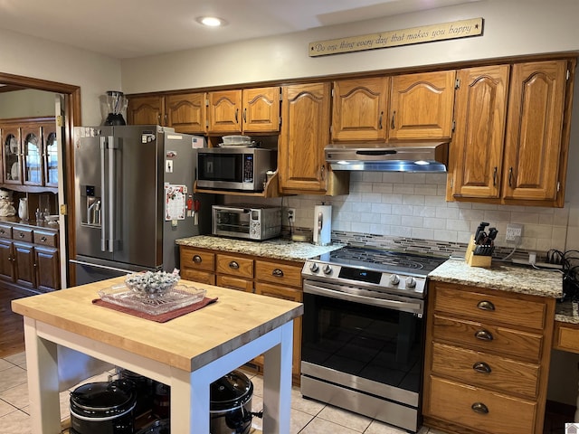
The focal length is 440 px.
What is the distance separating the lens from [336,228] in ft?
11.6

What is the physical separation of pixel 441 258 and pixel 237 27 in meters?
2.19

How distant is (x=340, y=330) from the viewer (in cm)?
281

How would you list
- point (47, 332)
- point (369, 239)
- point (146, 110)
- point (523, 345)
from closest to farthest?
1. point (47, 332)
2. point (523, 345)
3. point (369, 239)
4. point (146, 110)

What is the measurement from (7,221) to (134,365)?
15.4 ft

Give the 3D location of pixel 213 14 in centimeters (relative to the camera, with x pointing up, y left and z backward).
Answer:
(133, 50, -291)

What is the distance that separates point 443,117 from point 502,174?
50cm

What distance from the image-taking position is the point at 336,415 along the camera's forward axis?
279 centimetres

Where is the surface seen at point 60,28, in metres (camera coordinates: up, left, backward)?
(1.41, 1.72, -3.29)

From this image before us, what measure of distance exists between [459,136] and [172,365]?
87.1 inches

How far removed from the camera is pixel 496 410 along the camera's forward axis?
2.43 meters

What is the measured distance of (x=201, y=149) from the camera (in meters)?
3.62

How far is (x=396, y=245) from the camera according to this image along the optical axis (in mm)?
3287

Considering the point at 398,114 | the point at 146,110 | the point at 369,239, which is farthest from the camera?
the point at 146,110

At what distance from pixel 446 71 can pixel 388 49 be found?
0.40 m

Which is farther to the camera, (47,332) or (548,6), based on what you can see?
(548,6)

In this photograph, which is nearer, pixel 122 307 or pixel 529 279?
pixel 122 307

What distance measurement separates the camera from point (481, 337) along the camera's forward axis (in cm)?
243

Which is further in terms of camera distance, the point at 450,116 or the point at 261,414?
the point at 450,116

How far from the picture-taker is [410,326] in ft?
8.40

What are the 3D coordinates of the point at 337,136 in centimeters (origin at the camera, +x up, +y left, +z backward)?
(56, -34, -310)

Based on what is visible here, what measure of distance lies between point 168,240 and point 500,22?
2709mm

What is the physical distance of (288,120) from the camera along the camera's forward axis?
10.9 ft
